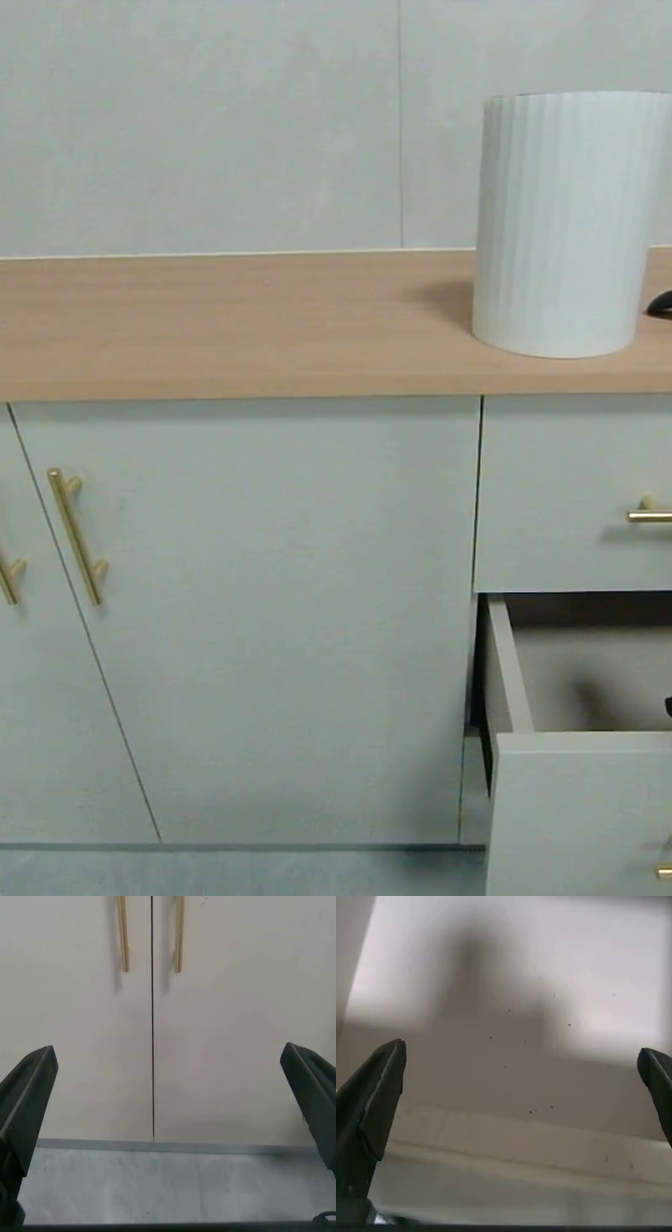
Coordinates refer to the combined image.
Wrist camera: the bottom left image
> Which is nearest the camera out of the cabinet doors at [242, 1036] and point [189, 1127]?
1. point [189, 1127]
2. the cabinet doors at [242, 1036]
2.
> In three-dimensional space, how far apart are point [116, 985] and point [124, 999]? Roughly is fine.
1 inch
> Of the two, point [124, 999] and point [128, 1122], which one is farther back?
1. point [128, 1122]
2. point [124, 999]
1.
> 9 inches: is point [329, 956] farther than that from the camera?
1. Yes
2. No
1.
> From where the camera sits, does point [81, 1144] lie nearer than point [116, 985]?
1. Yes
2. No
2.
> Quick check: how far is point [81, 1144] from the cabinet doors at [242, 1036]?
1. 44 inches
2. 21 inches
2.
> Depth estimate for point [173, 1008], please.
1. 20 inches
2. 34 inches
1.
